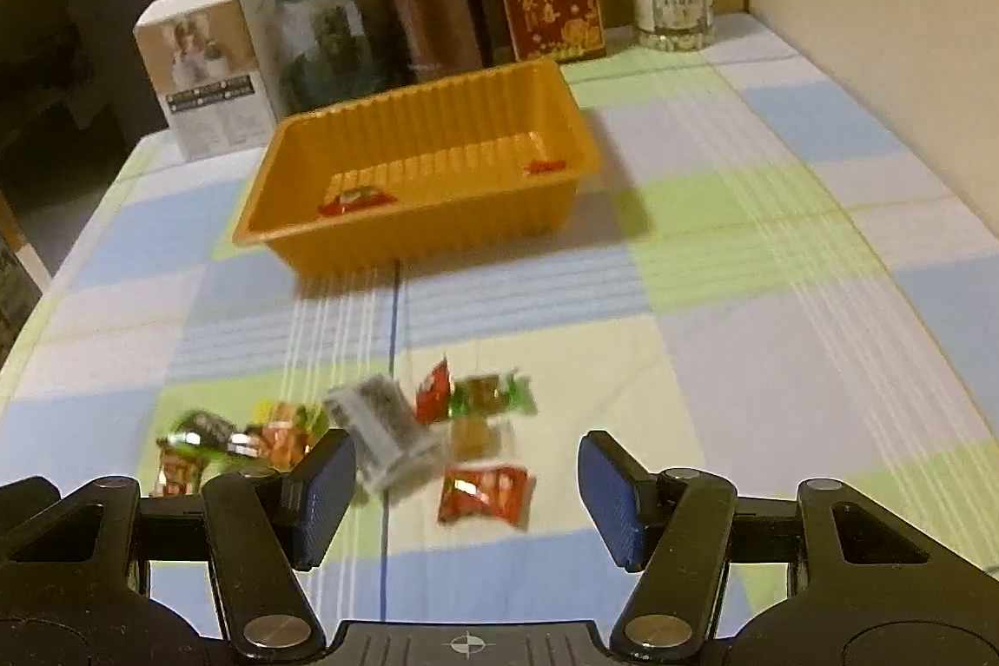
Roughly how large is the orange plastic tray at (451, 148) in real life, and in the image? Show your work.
True size ≈ 27.0 cm
Opposite edges: (245, 206), (591, 135)
Size in pixels = √((591 − 245)² + (206 − 135)²) = 353 px
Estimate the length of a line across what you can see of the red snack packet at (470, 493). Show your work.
True size ≈ 4.4 cm
Opposite edges: (441, 492), (525, 495)
Size in pixels = √((525 − 441)² + (495 − 492)²) = 84 px
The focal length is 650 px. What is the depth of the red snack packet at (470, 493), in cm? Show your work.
Distance from the camera = focal length × true size ÷ size in pixels = 650 × 4.4 ÷ 84 = 34.0 cm
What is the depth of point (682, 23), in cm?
67.0
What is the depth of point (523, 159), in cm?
57.6
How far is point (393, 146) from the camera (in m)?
0.61
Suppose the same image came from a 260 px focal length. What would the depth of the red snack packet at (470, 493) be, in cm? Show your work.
Distance from the camera = focal length × true size ÷ size in pixels = 260 × 4.4 ÷ 84 = 13.6 cm
